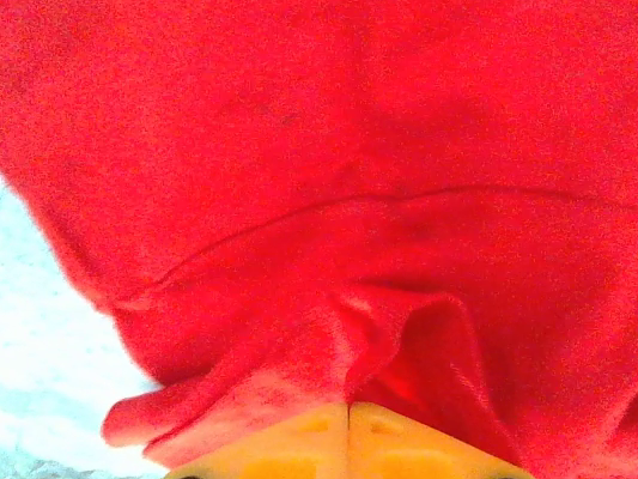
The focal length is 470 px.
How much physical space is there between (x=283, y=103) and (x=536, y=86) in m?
0.056

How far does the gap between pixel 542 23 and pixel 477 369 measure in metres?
0.075

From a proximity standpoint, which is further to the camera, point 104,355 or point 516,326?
point 104,355

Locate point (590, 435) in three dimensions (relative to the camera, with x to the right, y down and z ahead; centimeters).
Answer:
(6.1, 4.4, 10.1)

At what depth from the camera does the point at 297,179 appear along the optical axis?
0.384ft

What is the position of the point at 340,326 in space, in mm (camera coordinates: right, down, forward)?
(5, 22, 117)

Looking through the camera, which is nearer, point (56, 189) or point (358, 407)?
point (358, 407)

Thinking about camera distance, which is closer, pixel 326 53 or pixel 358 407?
pixel 358 407

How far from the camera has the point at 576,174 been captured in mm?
99

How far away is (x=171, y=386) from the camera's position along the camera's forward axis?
140 mm

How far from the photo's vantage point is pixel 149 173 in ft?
0.415

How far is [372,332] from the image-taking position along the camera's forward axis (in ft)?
0.372

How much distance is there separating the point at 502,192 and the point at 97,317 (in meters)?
0.123

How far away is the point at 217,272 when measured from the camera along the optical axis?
0.422 ft

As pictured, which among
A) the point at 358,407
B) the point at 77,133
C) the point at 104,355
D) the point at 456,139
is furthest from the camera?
the point at 104,355

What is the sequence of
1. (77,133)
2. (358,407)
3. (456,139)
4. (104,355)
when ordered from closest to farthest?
1. (358,407)
2. (456,139)
3. (77,133)
4. (104,355)

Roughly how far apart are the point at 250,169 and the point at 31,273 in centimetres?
8.4

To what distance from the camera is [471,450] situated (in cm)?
6.8

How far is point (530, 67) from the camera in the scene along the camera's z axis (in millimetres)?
95

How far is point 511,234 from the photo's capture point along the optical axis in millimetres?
106

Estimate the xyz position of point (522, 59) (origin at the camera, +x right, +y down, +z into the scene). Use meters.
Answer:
(0.042, -0.037, 0.095)

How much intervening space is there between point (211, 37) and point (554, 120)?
0.080 metres

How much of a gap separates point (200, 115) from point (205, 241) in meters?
0.032
